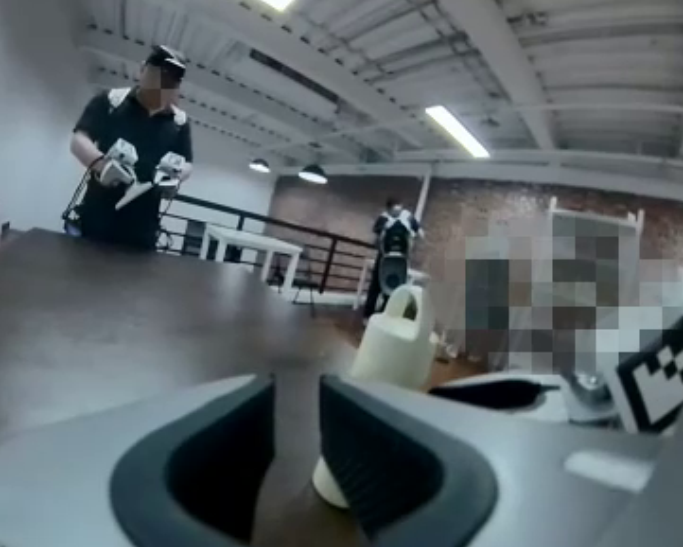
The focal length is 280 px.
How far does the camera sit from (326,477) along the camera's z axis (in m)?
0.24

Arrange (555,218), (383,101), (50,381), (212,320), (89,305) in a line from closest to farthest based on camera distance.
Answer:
(50,381), (89,305), (212,320), (555,218), (383,101)

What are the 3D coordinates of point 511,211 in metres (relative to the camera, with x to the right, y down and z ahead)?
(2.337, -0.799, 3.625)

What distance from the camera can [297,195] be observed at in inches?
243.83

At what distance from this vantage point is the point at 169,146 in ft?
3.25

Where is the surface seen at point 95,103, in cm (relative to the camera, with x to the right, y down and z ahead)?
(-96.8, -67.3, 76.0)

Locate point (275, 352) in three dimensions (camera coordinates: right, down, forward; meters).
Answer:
(-0.118, 0.147, 0.505)

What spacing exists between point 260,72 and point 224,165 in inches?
108.88

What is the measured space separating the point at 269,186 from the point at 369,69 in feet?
11.70

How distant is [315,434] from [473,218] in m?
4.17

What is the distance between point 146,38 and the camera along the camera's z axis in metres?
2.46

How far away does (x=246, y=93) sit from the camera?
12.470ft

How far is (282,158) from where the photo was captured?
17.980ft

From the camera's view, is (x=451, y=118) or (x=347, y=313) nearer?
(x=451, y=118)

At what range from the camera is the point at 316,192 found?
6.01 meters

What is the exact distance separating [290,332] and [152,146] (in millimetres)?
974

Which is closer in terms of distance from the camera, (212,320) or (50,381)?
(50,381)

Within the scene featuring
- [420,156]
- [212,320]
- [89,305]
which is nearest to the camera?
[89,305]

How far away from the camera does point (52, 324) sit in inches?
11.46

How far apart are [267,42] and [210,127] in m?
3.11

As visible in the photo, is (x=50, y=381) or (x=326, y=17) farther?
(x=326, y=17)

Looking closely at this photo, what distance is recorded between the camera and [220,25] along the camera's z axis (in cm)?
189.9

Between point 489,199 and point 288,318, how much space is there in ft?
13.26
